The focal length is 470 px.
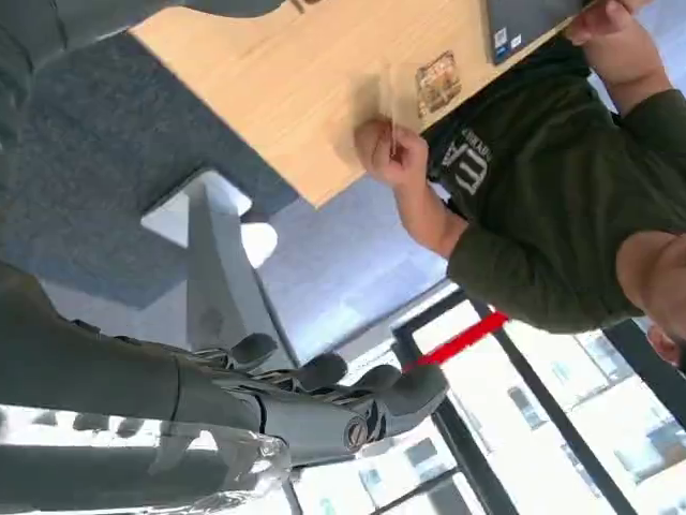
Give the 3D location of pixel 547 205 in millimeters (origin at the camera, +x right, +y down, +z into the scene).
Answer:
(335, -86, 776)

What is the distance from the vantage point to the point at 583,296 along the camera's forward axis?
2.417 feet

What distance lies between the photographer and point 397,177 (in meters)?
0.654

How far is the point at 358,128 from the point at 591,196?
0.394 meters

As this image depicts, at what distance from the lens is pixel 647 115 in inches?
30.37

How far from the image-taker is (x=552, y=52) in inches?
34.04

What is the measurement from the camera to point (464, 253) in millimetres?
771

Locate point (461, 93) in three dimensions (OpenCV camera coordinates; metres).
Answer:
(0.169, -0.235, 0.672)

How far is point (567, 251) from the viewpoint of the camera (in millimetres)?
749

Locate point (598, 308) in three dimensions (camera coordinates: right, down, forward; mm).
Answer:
(395, 79, 731)

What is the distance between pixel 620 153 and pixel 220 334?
1018 mm

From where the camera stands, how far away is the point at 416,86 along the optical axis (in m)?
0.629

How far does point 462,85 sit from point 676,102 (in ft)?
1.246

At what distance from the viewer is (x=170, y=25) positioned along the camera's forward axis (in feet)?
1.398

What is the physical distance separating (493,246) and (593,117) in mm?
288

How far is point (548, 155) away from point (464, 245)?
0.215m

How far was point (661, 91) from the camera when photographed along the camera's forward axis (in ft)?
2.525
